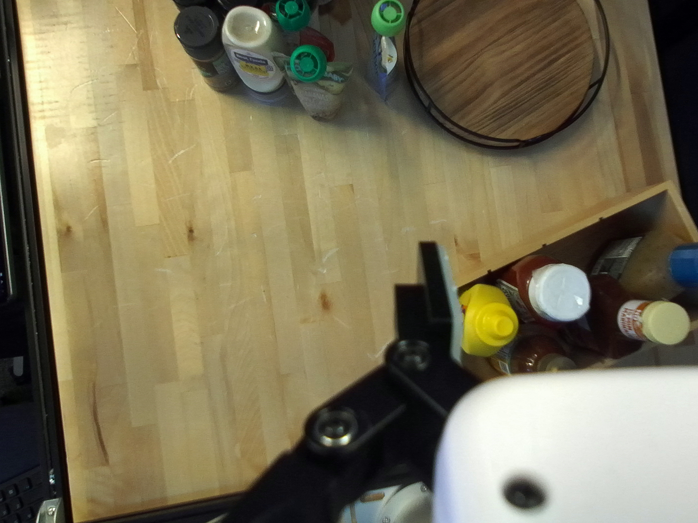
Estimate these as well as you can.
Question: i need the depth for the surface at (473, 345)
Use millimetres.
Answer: 454 mm

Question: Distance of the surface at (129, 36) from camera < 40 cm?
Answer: No

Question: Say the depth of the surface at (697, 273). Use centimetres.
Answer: 40.5 cm

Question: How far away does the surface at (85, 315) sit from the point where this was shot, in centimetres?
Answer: 59.3 cm

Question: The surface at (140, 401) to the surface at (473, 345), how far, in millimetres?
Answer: 380 mm

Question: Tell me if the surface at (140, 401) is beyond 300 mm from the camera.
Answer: Yes

